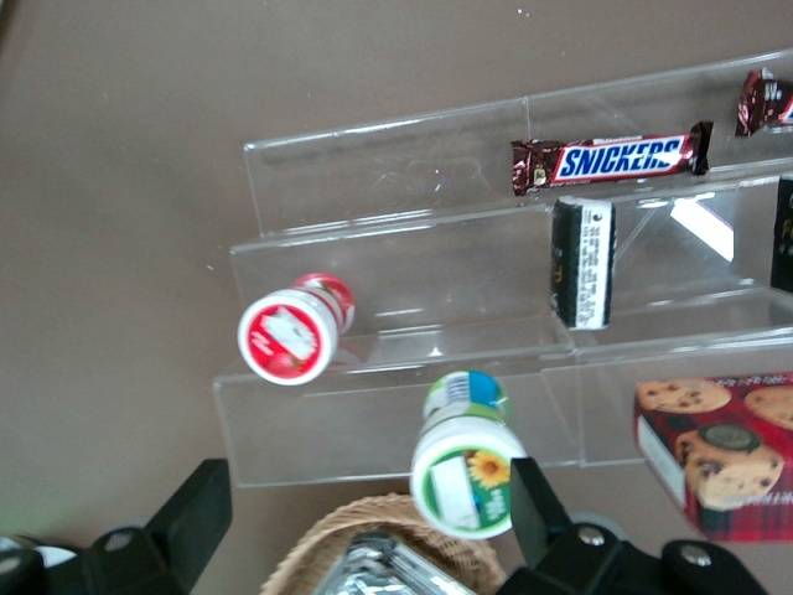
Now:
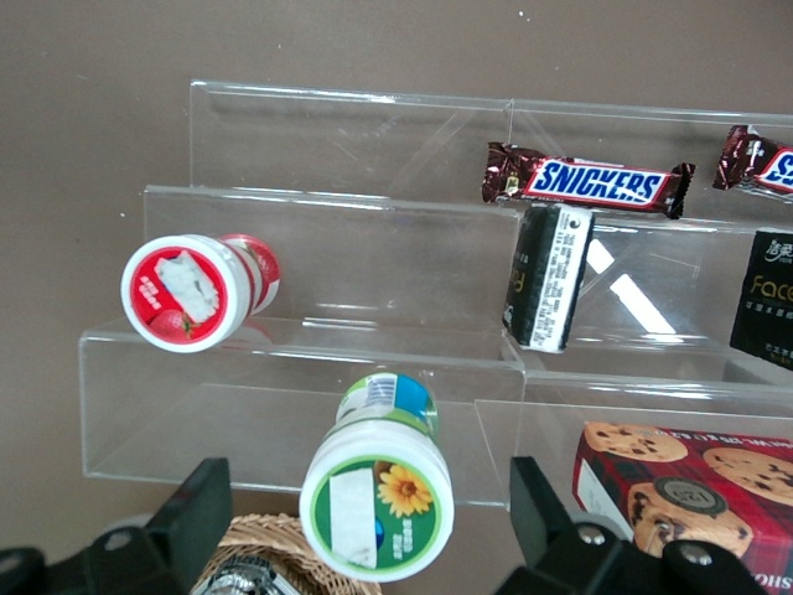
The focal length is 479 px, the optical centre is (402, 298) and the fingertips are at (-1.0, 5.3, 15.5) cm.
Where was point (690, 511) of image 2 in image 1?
[729, 450]
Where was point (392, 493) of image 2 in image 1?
[480, 472]
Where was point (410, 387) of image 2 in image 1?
[480, 381]
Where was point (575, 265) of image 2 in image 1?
[604, 252]
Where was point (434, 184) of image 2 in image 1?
[469, 187]
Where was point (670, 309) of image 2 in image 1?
[708, 263]
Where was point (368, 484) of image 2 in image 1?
[461, 468]
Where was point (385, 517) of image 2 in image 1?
[479, 490]
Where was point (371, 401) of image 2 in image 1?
[450, 399]
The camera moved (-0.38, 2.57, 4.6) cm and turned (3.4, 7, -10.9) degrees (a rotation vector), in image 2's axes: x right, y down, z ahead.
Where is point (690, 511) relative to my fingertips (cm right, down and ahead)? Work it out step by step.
Same point in image 1: (729, 450)
Lens distortion: small
Corrected for the turn = (729, 450) rotated by (-3.4, -7, 10.9) degrees = (622, 522)
Parallax in x = 622 − 690 = -68 px
Pixels from centre = 622 − 402 = 220 px
Depth = (focal length × move right − pixels from centre × move ahead) / parallax = (479 × (-0.38) − 220 × 4.6) / (-68) = (-182.02 − 1012) / (-68) = -1194.02 / (-68) = 17.6 cm
Right of the camera ≈ 10.8 cm
Down from the camera ≈ 7.9 cm
Offset = (right, down, depth) − fingertips = (10.8, 7.9, 17.6) − (-1.0, 5.3, 15.5) = (11.8, 2.6, 2.1) cm
Between the fingers? no
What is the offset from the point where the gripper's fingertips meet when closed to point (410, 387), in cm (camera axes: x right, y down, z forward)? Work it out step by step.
Same point in image 1: (480, 381)
Lens distortion: small
Corrected for the turn = (480, 381) rotated by (-3.4, -7, 10.9) degrees = (402, 417)
Parallax in y = 417 − 387 = 30 px
Pixels from centre = 417 − 298 = 119 px
Depth = (focal length × move down − pixels from centre × move ahead) / parallax = (479 × 2.57 − 119 × 4.6) / 30 = (1231.03 − 547.4) / 30 = 683.63 / 30 = 22.8 cm
Right of the camera = (x − centre x) × depth / focal length = (410 − 402) × 22.8 / 479 = 0.4 cm
Down from the camera = (y − centre y) × depth / focal length = (387 − 298) × 22.8 / 479 = 4.2 cm
Offset = (right, down, depth) − fingertips = (0.4, 4.2, 22.8) − (-1.0, 5.3, 15.5) = (1.4, -1.1, 7.3) cm
Between the fingers? no
